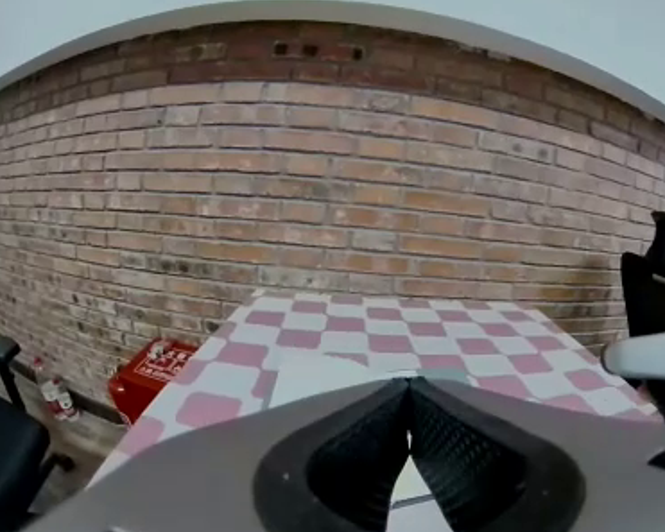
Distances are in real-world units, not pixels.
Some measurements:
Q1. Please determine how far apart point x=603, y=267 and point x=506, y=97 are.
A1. About 25.2 in.

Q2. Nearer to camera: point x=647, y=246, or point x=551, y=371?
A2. Point x=551, y=371.

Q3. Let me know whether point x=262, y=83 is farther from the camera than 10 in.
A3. Yes.

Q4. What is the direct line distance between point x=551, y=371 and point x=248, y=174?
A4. About 31.6 in.

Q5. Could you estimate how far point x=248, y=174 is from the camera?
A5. About 26.4 in.

